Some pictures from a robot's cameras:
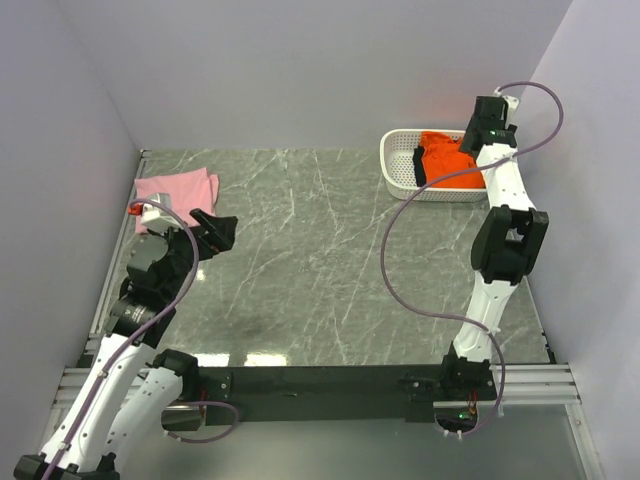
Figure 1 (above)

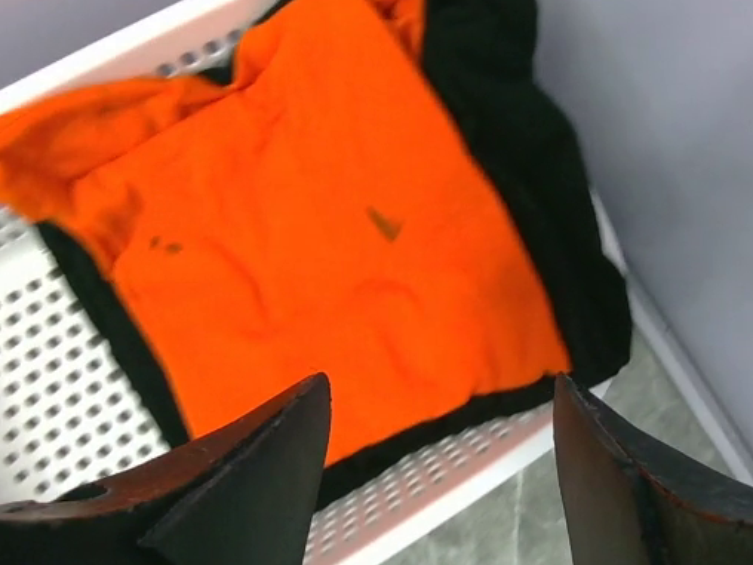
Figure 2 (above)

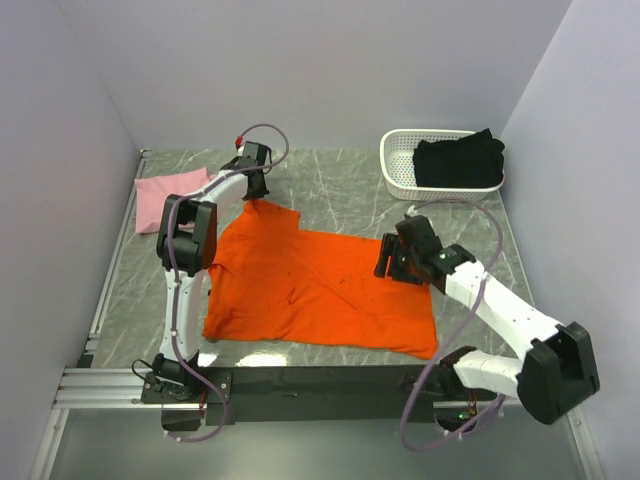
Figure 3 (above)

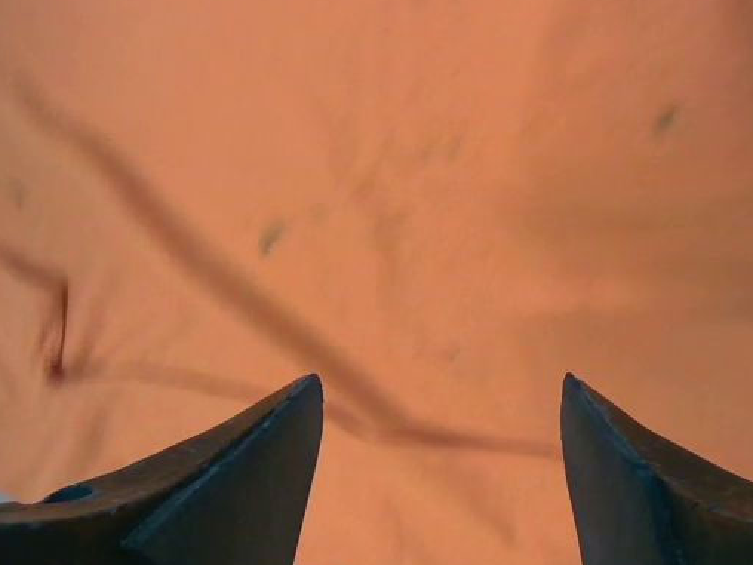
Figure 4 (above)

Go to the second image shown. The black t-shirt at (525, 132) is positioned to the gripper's right.
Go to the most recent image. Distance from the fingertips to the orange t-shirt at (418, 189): 0.102 metres.
